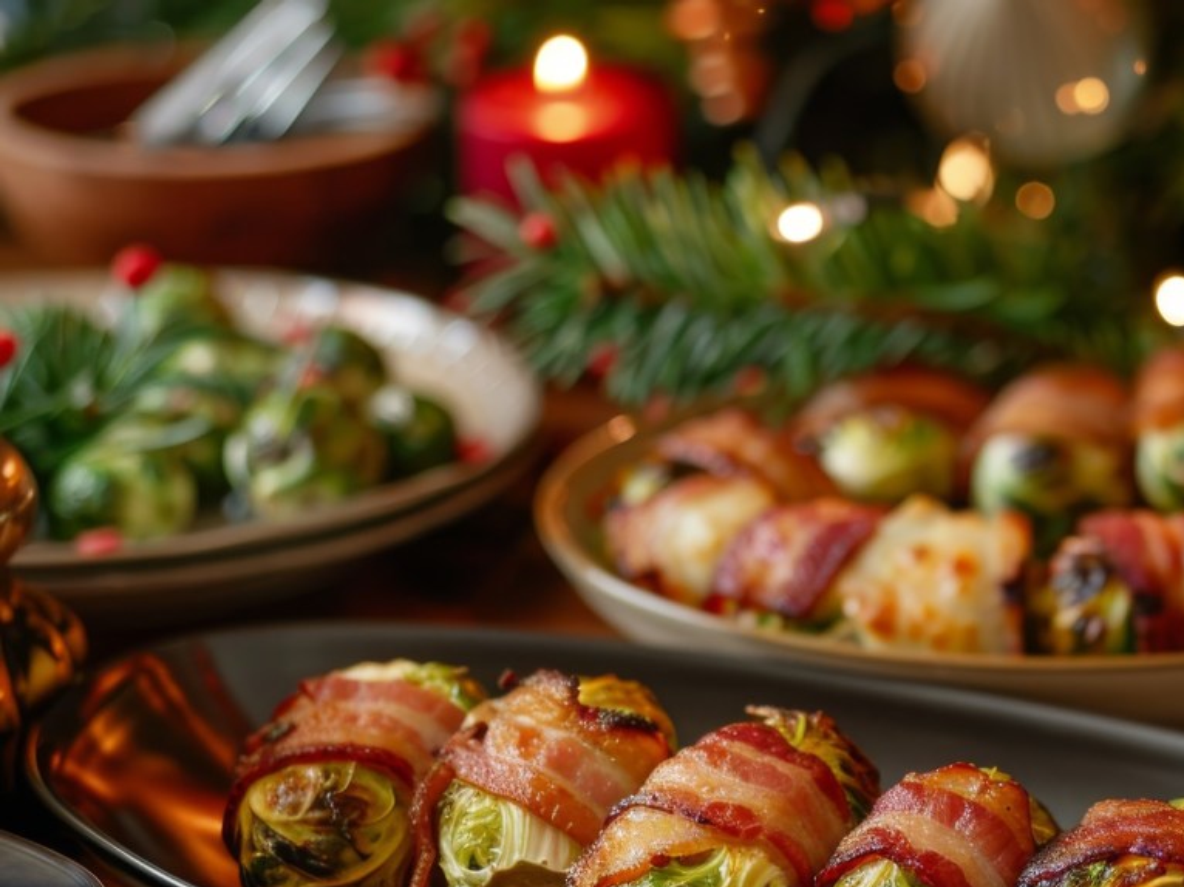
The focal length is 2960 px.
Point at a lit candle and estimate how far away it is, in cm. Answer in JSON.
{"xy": [563, 121], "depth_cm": 86.2}
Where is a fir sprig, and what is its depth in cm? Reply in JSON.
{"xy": [770, 289], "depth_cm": 74.0}
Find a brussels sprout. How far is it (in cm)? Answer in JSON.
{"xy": [523, 842], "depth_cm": 51.0}
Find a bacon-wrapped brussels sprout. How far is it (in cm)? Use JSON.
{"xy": [716, 869], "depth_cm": 48.9}
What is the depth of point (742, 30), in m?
0.88
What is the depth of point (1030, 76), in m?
0.78
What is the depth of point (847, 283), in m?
0.74
